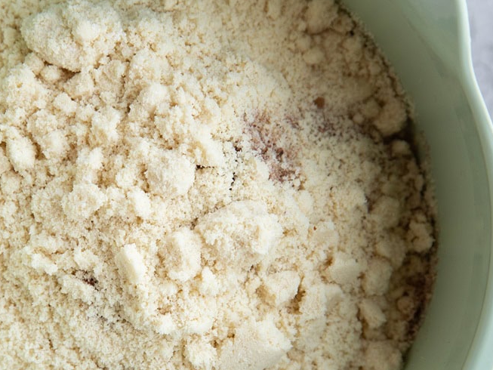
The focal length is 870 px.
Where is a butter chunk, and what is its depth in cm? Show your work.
Position in the image: (253, 349)
Edge pixels: (217, 368), (282, 334)
Span in the image = √((282 - 217)² + (368 - 334)²) = 73 px
Physical span ≈ 2.3 cm
Distance from the camera = focal length × physical span / span in the image = 870 × 2.3 / 73 = 27.4 cm
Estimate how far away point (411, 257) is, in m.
0.29
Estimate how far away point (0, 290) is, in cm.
28.2
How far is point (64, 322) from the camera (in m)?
0.28
